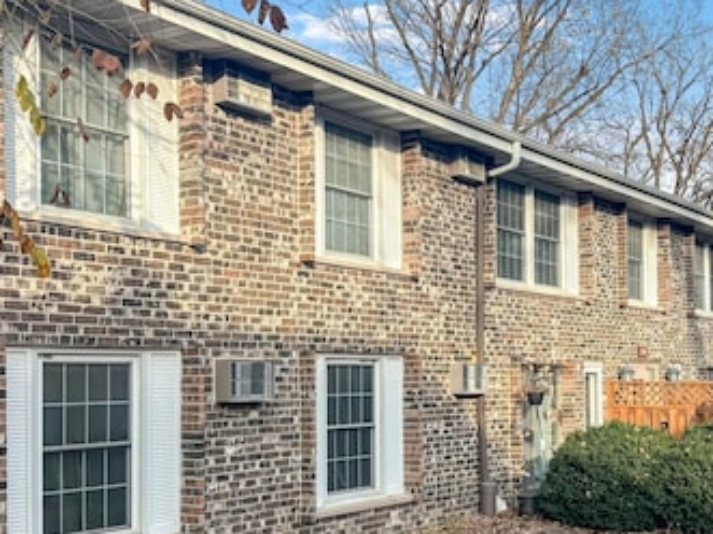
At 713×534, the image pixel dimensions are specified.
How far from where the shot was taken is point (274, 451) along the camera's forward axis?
1140cm

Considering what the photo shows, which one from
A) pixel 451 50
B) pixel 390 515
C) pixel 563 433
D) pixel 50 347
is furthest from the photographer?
pixel 451 50

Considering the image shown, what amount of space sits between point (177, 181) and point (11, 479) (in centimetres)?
310

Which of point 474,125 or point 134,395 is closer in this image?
point 134,395

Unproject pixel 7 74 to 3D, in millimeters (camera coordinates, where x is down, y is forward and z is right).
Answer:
(-1494, 9136, -2702)

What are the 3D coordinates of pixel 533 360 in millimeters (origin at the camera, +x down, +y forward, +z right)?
(1284, 15979, 2421)

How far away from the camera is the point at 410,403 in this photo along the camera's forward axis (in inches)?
531

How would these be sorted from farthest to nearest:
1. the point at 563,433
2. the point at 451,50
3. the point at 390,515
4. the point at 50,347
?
the point at 451,50 → the point at 563,433 → the point at 390,515 → the point at 50,347

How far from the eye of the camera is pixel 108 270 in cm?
976

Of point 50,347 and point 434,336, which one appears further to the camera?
point 434,336

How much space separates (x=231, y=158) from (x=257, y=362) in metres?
1.94

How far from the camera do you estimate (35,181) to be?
9.37 metres

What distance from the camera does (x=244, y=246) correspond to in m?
11.2

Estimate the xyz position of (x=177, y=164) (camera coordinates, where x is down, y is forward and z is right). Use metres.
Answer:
(-0.93, 10.67, -1.62)

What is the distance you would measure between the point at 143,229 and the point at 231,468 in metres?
2.38

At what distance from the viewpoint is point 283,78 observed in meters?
11.5

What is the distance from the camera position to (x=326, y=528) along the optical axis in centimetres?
1203

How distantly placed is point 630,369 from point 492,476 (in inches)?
185

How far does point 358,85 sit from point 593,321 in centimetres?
721

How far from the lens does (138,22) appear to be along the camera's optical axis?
32.0ft

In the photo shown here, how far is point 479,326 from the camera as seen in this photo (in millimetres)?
14788

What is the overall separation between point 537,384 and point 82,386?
8282 millimetres

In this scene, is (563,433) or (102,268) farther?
(563,433)
